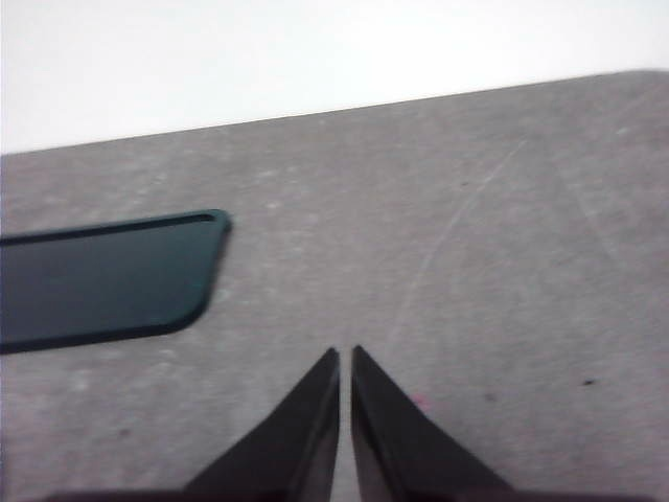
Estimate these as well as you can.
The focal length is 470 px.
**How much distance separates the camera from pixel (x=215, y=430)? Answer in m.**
0.251

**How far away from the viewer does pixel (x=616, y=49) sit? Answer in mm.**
661

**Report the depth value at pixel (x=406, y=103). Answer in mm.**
684

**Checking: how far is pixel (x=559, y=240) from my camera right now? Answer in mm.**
356

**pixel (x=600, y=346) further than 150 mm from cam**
yes

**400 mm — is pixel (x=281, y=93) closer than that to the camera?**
no

